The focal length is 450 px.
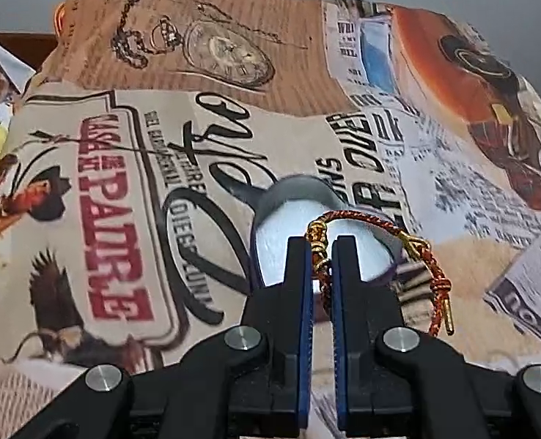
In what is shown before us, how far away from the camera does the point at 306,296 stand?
0.331ft

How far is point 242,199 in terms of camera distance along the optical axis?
33.5cm

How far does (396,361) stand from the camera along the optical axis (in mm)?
78

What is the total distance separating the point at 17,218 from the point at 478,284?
1.056 ft

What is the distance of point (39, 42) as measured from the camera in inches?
29.32

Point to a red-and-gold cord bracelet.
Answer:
(418, 251)

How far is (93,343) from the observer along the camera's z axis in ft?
0.765

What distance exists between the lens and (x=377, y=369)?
80 millimetres

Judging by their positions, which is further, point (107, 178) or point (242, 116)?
point (242, 116)

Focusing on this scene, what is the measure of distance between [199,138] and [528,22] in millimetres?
1598

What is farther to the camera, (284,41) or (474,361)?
(284,41)

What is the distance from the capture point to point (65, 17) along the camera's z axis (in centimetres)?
53.4

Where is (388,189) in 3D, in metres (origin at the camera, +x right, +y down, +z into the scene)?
(0.100, -0.024, 0.375)

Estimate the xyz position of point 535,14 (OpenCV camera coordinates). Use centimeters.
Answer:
(101.8, -76.4, 138.3)

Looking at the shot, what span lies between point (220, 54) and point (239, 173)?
0.271 meters

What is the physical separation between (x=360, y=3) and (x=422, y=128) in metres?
0.400

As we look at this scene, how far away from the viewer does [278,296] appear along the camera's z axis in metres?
0.102

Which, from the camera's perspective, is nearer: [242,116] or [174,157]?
[174,157]
